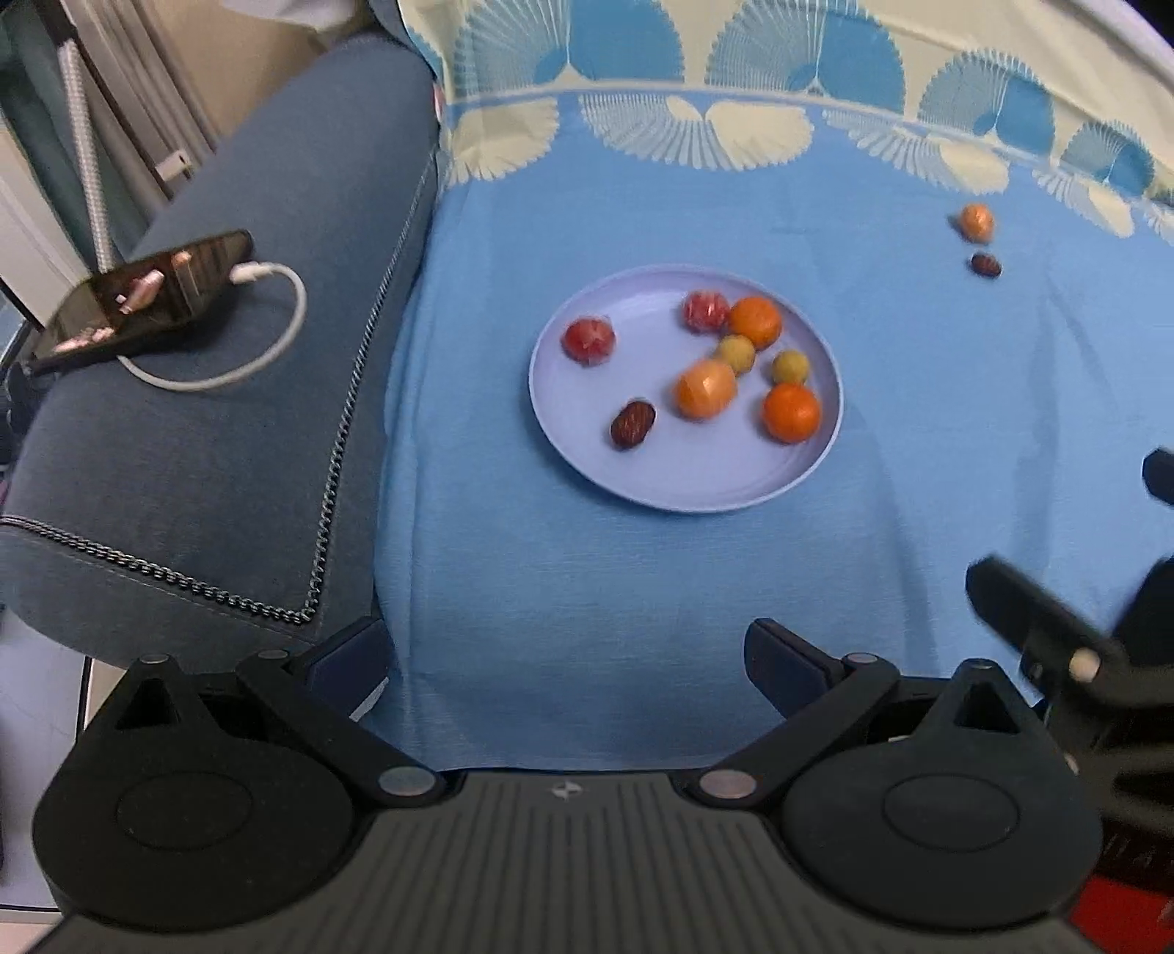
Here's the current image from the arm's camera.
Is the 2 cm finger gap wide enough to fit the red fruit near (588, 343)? nope
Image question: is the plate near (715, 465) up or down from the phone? down
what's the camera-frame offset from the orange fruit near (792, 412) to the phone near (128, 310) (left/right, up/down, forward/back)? left: 36.8 cm, up: 5.0 cm, back: 9.6 cm
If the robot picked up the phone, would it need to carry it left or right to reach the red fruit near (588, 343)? right
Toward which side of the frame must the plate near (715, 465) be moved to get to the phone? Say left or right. left
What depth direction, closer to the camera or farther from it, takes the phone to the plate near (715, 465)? farther
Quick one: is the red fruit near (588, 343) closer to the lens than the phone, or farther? farther
